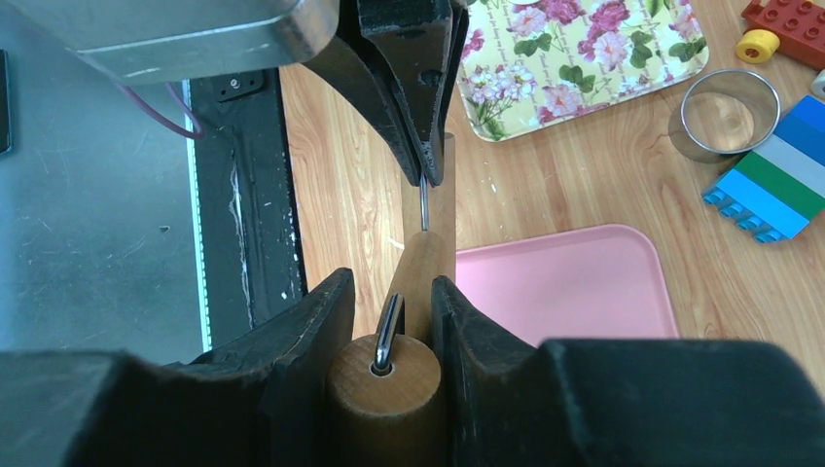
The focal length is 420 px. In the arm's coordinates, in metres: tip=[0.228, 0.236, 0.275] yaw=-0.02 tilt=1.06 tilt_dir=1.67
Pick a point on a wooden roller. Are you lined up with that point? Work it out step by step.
Wooden roller: pixel (387, 415)
Going straight down, the gripper lands at: (400, 283)
Gap right in the image ≈ 0.012 m, after correcting for the viewing angle (in raw pixels, the point is left of the landing spot)
Gap up in the image ≈ -0.033 m
Image right, in the arm's axes = (cos(yaw), sin(yaw)) = (cos(-0.02), sin(-0.02)) = (1.000, -0.020)
Image up, in the arm's axes = (-sin(yaw), cos(yaw)) = (0.020, 1.000)
Move = gap right × image right + gap up × image up = 0.012 × (1.000, -0.020) + (-0.033) × (0.020, 1.000) = (0.011, -0.033) m
Target = tip + move = (0.228, 0.236) + (0.011, -0.033) = (0.239, 0.203) m
Length of the move = √(0.011² + (-0.033)²) = 0.035 m
Lined up (within 0.02 m)? 0.035 ≥ 0.02, so no
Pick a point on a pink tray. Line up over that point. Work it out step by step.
Pink tray: pixel (571, 284)
Going straight down, the gripper lands at: (400, 283)
Gap right in the image ≈ 0.099 m
Gap up in the image ≈ 0.007 m
Image right, in the arm's axes = (cos(yaw), sin(yaw)) = (cos(-0.02), sin(-0.02)) = (1.000, -0.020)
Image up, in the arm's axes = (-sin(yaw), cos(yaw)) = (0.020, 1.000)
Move = gap right × image right + gap up × image up = 0.099 × (1.000, -0.020) + 0.007 × (0.020, 1.000) = (0.099, 0.005) m
Target = tip + move = (0.228, 0.236) + (0.099, 0.005) = (0.327, 0.241) m
Length of the move = √(0.099² + 0.005²) = 0.099 m
Lined up to begin with (within 0.02 m)? 0.099 ≥ 0.02, so no
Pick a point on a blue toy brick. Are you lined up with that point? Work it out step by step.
Blue toy brick: pixel (743, 190)
Going straight down, the gripper lands at: (400, 283)
Gap right in the image ≈ 0.227 m
Gap up in the image ≈ 0.077 m
Image right, in the arm's axes = (cos(yaw), sin(yaw)) = (cos(-0.02), sin(-0.02)) = (1.000, -0.020)
Image up, in the arm's axes = (-sin(yaw), cos(yaw)) = (0.020, 1.000)
Move = gap right × image right + gap up × image up = 0.227 × (1.000, -0.020) + 0.077 × (0.020, 1.000) = (0.229, 0.072) m
Target = tip + move = (0.228, 0.236) + (0.229, 0.072) = (0.457, 0.308) m
Length of the move = √(0.229² + 0.072²) = 0.240 m
Lined up (within 0.02 m)? 0.240 ≥ 0.02, so no
